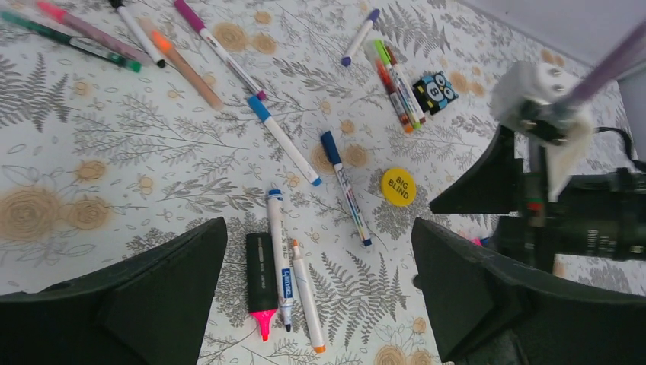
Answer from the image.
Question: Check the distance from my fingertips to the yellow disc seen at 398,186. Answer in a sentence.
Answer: Measured from the fingertips, the yellow disc seen at 398,186 is 27.9 centimetres away.

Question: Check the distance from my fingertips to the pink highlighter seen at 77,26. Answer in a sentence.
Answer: Measured from the fingertips, the pink highlighter seen at 77,26 is 33.3 centimetres away.

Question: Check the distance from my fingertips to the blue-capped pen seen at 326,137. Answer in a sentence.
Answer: Measured from the fingertips, the blue-capped pen seen at 326,137 is 24.7 centimetres away.

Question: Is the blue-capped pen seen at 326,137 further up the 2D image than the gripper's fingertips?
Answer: Yes.

